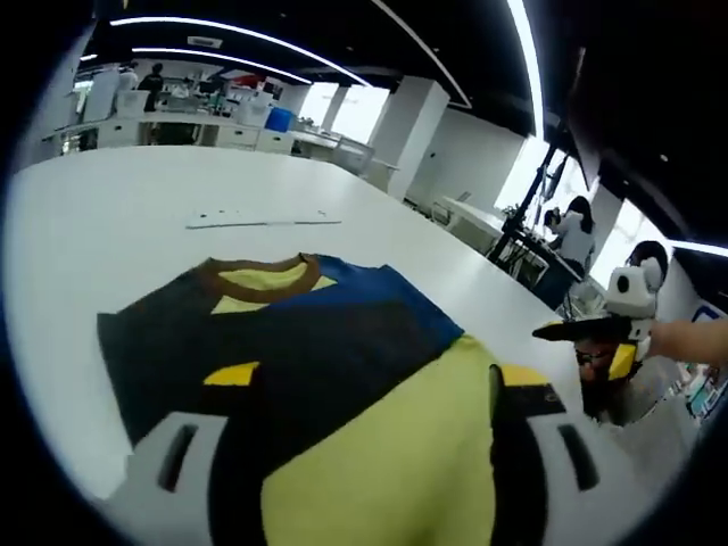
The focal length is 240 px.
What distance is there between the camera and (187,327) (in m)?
0.138

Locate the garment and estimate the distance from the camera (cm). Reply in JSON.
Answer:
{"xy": [330, 387], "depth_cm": 15.7}

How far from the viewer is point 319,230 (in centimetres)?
38.5

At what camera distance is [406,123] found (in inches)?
153.73

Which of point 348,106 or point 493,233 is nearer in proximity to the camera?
point 493,233

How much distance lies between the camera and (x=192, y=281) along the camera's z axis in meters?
0.174

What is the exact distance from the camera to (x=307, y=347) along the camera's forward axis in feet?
0.589

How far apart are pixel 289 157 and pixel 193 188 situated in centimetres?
60.6

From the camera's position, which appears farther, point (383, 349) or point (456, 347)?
point (456, 347)

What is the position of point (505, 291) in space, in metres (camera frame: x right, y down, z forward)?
(0.319, 0.061, 0.521)

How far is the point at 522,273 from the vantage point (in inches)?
76.28

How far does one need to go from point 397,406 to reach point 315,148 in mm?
3259

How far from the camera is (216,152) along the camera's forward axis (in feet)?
1.875

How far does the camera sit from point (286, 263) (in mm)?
265

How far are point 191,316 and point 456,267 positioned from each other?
1.595ft

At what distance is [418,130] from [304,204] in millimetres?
4373

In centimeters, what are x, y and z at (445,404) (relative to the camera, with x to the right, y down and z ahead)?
(6.3, 12.2, 18.1)

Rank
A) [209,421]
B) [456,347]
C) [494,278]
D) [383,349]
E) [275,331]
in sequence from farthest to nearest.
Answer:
1. [494,278]
2. [456,347]
3. [383,349]
4. [275,331]
5. [209,421]

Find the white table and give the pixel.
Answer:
(102,216)
